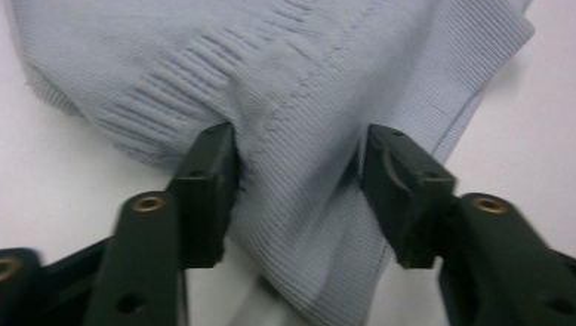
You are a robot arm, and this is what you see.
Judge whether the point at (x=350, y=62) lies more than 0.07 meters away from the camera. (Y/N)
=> Y
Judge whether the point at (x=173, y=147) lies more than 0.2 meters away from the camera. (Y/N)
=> N
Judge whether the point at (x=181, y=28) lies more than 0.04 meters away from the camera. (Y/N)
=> Y
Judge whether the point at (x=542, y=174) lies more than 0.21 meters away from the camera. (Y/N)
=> N
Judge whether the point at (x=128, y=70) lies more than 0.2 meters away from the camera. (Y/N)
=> N
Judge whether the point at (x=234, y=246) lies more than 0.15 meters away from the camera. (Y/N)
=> N
